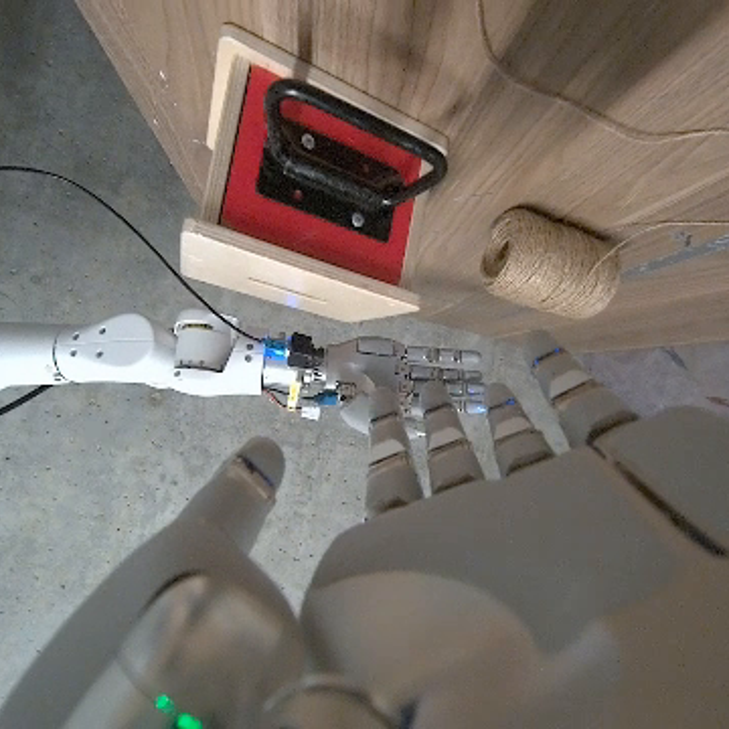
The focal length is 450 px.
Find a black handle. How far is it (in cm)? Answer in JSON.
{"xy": [308, 171], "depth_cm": 27.1}
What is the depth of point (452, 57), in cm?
23.8
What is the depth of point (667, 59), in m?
0.21
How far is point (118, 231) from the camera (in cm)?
88.9
